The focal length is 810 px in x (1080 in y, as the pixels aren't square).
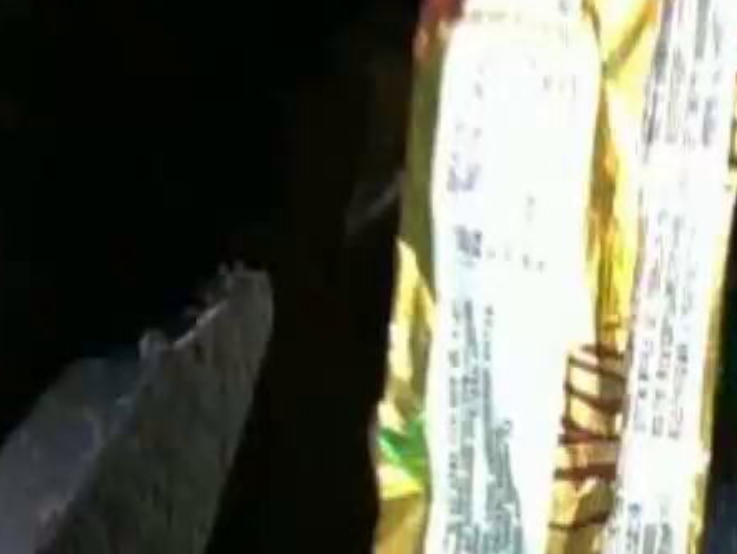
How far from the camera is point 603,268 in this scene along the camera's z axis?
0.466ft

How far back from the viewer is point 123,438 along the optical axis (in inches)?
3.34

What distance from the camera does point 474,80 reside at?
15.2 centimetres

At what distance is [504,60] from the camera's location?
5.91 inches

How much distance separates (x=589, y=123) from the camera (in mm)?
142

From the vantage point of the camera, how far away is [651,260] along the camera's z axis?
14.0cm

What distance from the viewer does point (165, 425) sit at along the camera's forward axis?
0.092 m

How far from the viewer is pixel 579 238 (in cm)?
14.2
